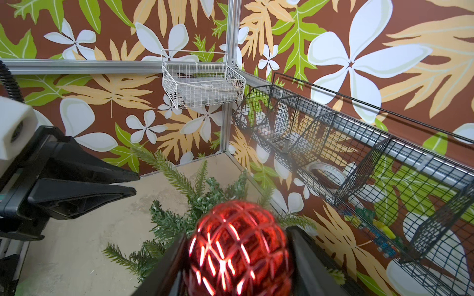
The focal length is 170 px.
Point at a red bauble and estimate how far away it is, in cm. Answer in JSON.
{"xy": [241, 262], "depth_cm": 6.5}
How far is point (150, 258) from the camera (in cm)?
22.2
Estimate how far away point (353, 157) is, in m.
0.406
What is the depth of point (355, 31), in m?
0.344
